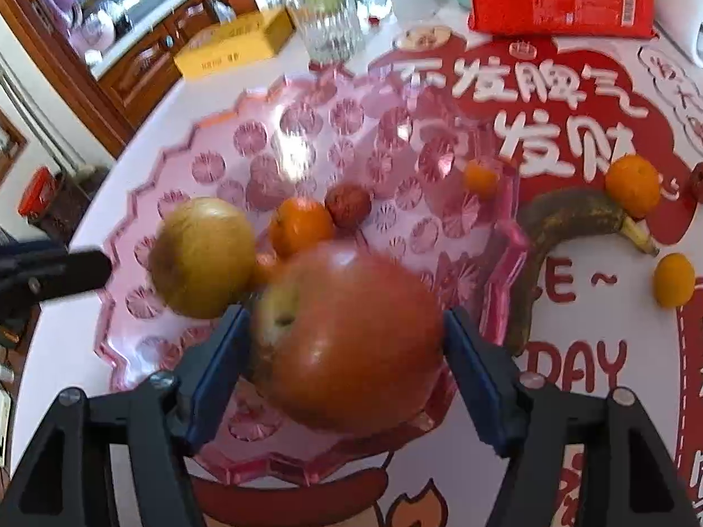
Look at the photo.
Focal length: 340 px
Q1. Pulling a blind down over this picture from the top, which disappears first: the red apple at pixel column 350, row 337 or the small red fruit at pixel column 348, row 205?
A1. The small red fruit.

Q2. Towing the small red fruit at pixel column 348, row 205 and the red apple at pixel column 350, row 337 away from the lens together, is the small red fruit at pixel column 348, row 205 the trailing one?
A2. No.

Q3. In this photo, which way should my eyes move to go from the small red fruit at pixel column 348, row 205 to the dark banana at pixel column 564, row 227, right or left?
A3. Right.

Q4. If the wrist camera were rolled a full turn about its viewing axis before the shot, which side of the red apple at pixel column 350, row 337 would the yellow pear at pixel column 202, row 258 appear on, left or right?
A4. Left.

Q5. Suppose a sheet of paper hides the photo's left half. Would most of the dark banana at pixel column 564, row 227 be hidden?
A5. No.

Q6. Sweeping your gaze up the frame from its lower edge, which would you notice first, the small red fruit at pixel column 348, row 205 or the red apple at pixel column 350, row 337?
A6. The red apple.

